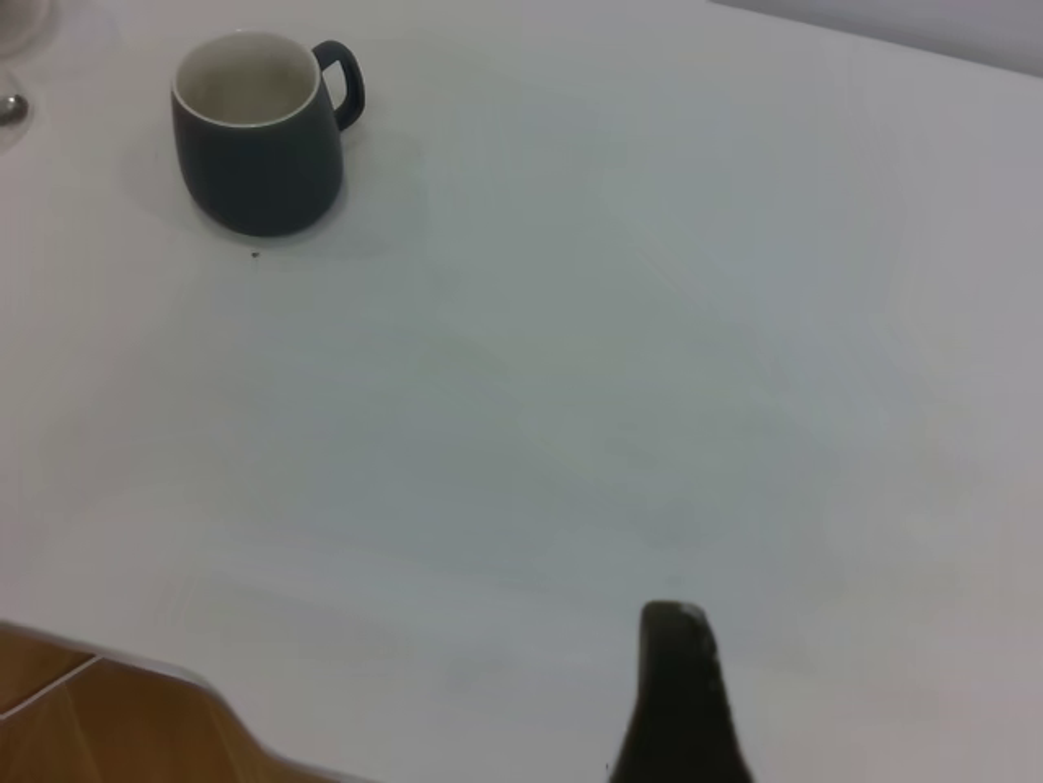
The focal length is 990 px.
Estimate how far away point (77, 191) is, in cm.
61.1
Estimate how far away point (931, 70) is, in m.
0.71
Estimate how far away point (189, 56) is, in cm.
55.3
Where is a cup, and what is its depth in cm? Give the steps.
Position in the image: (258, 126)
Opposite edges: (249, 233), (276, 34)
Size in the image = √((276 - 249)² + (233 - 34)²) = 201 px
True size ≈ 11.3 cm
Depth = focal length × true size / size in the image = 990 × 11.3 / 201 = 55.7 cm
